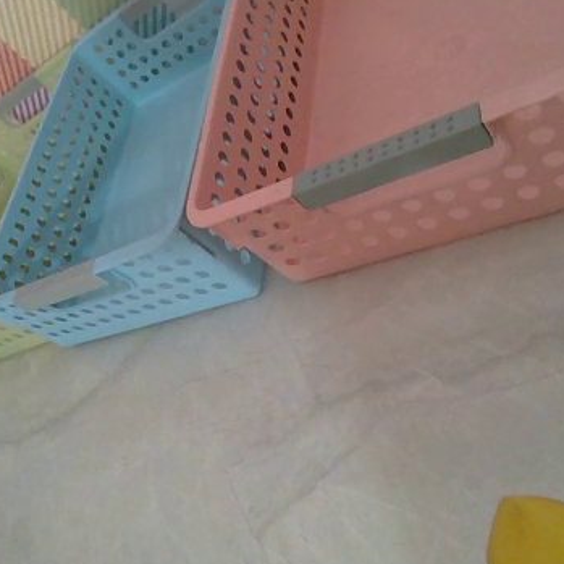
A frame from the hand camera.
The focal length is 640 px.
Seen from the camera, would moving leftward make the gripper's sideways miss of the grey strip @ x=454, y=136 worse?
Answer:
yes
If only the left half of the picture were kept, would the grey strip be cropped out?
Answer:
yes
